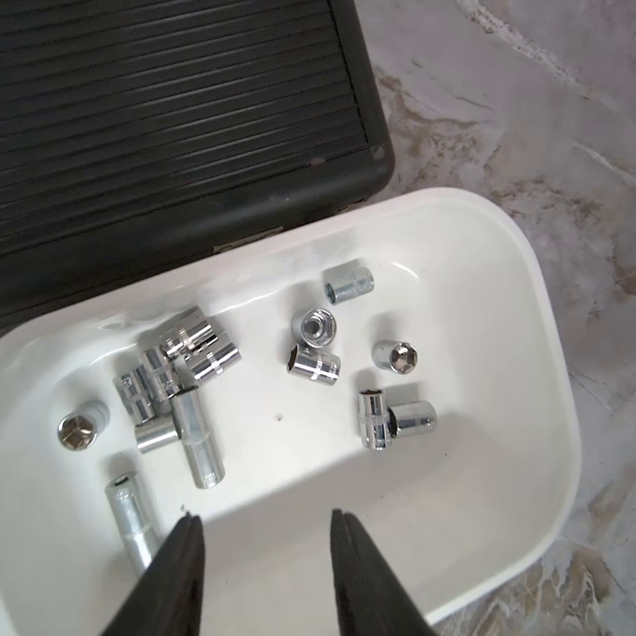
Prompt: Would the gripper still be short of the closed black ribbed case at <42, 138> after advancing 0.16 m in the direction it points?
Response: nope

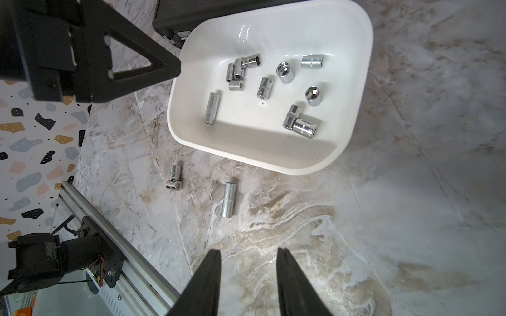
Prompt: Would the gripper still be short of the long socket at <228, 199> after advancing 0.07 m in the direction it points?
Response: yep

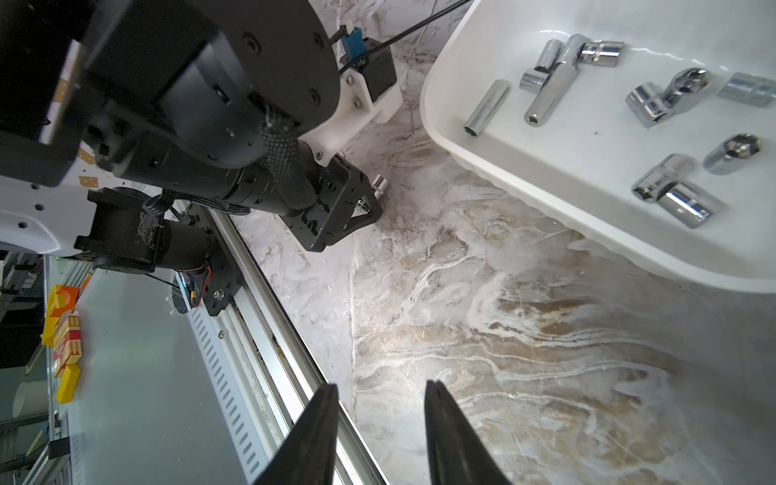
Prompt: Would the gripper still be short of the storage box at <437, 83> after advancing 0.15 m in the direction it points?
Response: yep

